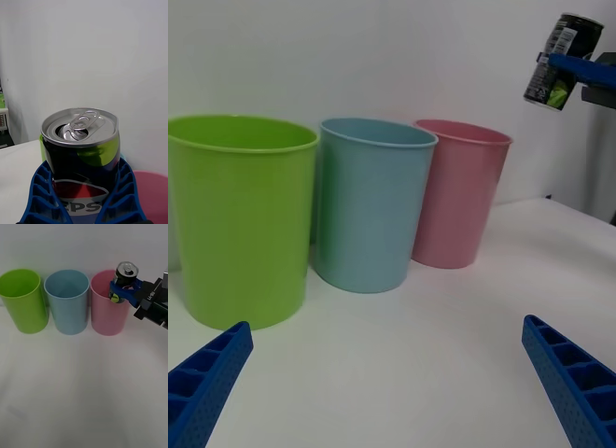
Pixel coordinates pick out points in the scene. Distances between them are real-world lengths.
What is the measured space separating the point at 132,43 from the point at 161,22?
0.073 metres

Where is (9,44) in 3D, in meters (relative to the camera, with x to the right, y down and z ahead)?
(-0.848, -0.805, 1.581)

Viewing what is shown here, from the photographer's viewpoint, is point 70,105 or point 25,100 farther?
point 25,100

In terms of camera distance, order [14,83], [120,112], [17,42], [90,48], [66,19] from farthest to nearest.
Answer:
[14,83]
[17,42]
[66,19]
[90,48]
[120,112]

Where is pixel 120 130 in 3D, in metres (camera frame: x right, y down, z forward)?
(0.112, 0.051, 0.404)

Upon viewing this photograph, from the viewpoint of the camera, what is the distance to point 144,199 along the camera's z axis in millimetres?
294

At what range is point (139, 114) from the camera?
1.137 ft

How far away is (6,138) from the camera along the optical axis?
120.67 inches

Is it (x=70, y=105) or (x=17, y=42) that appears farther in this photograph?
(x=17, y=42)

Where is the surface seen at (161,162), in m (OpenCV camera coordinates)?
(0.182, 0.115, 0.312)

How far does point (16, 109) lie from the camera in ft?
6.187

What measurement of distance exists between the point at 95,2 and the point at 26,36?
80.3 cm

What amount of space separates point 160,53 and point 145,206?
32.8cm

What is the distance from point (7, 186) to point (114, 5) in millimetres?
726

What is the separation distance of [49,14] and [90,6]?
1.102 ft

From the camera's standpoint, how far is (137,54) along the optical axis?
32.7 cm

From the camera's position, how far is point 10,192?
0.523 m

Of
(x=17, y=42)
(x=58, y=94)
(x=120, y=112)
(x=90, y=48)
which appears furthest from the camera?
(x=17, y=42)

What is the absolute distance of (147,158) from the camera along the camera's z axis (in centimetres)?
34.3

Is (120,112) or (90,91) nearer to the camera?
(120,112)

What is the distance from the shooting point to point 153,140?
1.062 ft

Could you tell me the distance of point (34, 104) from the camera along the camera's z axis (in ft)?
3.613

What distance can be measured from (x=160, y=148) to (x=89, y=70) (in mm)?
327
